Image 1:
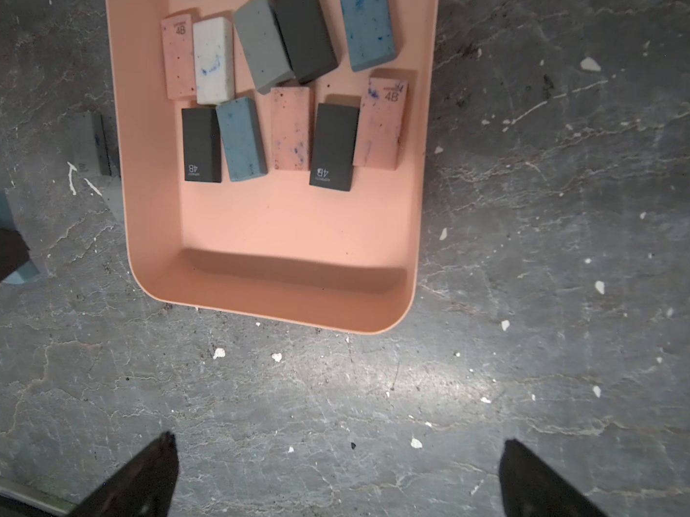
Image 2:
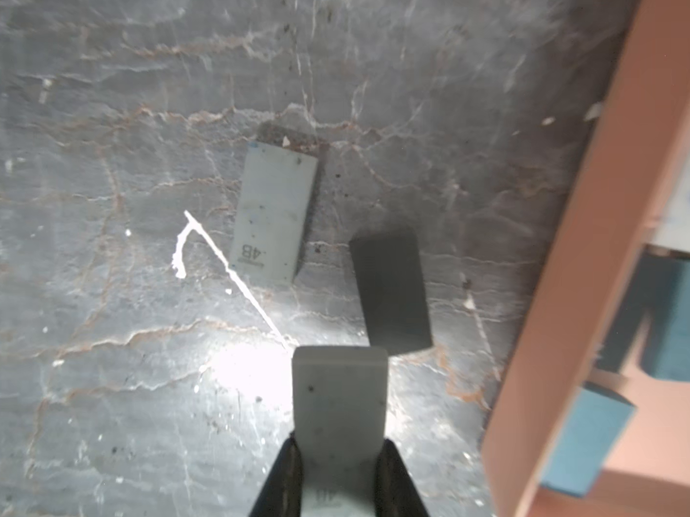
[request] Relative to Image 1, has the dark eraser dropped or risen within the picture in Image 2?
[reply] dropped
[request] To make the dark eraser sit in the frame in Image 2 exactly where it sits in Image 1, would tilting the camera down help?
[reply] yes
